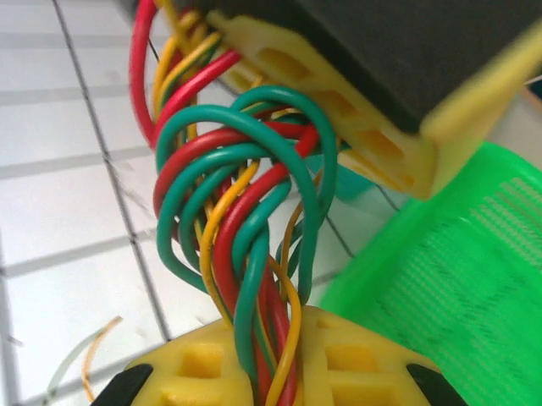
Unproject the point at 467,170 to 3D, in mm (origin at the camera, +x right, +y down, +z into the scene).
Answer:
(227, -42, 385)

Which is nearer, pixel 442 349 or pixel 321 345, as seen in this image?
pixel 321 345

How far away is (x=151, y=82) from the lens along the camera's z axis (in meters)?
0.420

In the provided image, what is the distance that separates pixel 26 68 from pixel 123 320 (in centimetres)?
31.7

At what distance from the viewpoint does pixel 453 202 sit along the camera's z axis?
0.414 meters

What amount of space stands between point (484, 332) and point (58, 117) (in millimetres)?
504

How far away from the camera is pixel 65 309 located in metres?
0.253

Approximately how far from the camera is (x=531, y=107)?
0.470 metres

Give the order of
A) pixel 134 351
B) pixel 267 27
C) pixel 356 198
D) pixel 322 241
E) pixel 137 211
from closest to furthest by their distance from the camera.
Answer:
pixel 267 27 → pixel 134 351 → pixel 137 211 → pixel 322 241 → pixel 356 198

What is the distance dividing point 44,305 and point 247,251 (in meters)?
0.261

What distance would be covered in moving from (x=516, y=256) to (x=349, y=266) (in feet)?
1.024

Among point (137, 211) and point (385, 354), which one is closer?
point (385, 354)

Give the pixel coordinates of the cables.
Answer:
(246, 212)

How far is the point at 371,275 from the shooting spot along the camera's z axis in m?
0.242

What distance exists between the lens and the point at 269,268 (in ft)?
0.223

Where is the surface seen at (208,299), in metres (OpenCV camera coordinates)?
(-0.054, 0.081, 0.289)

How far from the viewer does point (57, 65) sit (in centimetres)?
39.2

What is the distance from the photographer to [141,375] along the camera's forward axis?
0.201 ft
